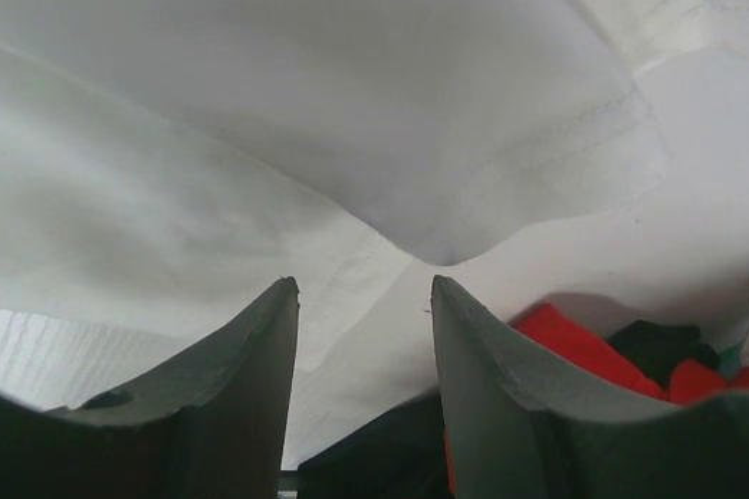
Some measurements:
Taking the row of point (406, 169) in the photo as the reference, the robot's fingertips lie below it.
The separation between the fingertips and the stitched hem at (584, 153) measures 7 centimetres.
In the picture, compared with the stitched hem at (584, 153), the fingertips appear lower.
